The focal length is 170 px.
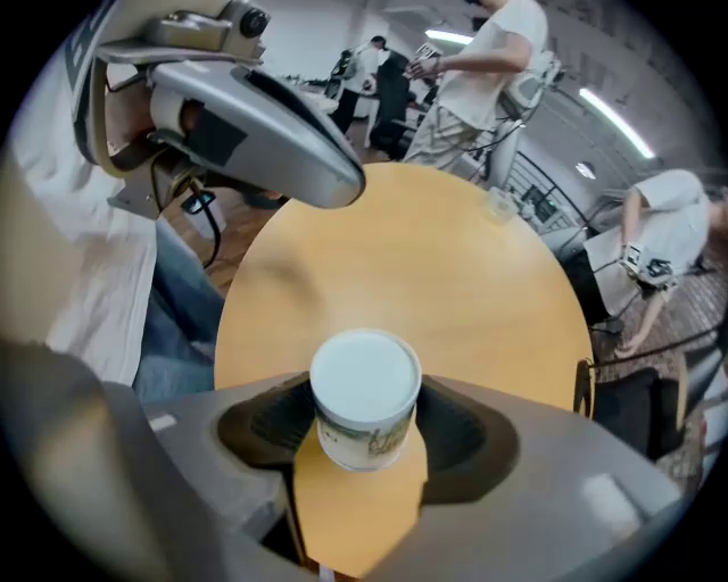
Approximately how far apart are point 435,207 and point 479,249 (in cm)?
13.3

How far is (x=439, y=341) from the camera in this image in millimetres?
205

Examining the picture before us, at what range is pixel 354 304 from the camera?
7.99 inches

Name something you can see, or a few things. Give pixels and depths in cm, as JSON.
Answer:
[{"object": "cup", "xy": [364, 392], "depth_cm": 6.8}]

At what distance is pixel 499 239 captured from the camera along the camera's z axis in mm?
364

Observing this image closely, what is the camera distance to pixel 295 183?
0.217ft

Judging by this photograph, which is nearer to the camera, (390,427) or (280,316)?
(390,427)

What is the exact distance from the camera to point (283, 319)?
0.176m

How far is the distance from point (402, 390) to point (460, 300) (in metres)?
0.215

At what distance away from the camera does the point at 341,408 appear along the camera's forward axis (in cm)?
6.4

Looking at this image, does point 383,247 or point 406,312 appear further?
point 383,247

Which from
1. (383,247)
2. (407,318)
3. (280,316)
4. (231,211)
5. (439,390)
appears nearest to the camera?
(439,390)

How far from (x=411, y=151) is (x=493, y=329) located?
0.891m

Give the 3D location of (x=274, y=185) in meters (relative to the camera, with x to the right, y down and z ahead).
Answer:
(-0.040, -0.046, 0.064)

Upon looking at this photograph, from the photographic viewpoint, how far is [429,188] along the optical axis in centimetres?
38.7

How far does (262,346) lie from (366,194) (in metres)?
0.307

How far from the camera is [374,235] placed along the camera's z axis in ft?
0.857

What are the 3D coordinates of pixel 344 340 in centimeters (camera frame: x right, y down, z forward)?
(-1.0, 2.5, 8.3)
